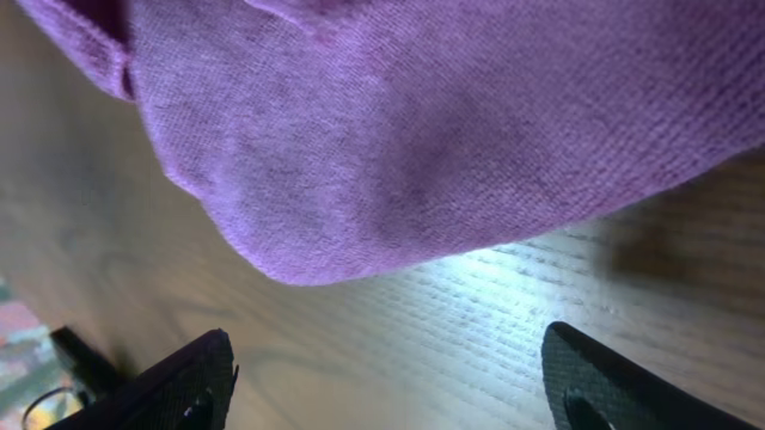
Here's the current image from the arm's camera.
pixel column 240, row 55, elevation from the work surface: 0.017m
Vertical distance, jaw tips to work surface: 0.045m
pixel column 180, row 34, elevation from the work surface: 0.023m
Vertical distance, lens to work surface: 0.105m
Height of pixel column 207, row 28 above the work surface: 0.020m
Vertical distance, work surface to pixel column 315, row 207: 0.018m
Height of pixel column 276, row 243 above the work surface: 0.024m
